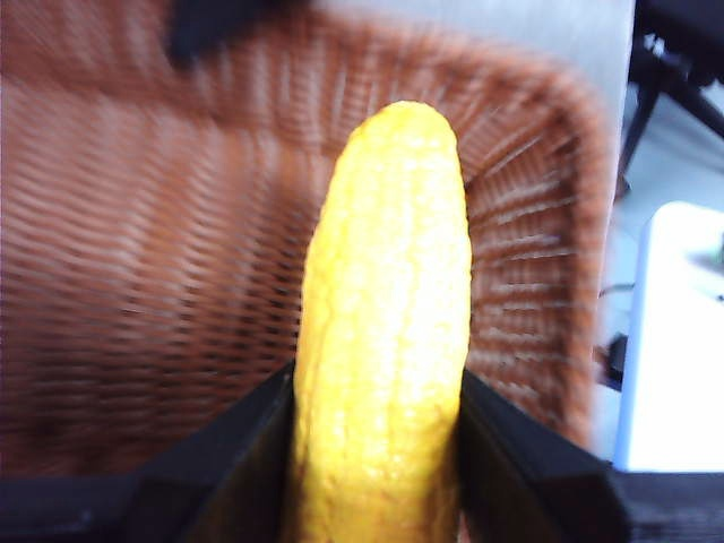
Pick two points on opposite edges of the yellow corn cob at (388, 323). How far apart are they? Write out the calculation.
Actual size: about 3.6 cm
Opposite edges: (300, 318), (469, 329)
Apparent size = sqrt((469 - 300)^2 + (329 - 318)^2) = 169 px
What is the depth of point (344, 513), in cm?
9.5
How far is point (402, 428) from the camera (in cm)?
9.8
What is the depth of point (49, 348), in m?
0.190
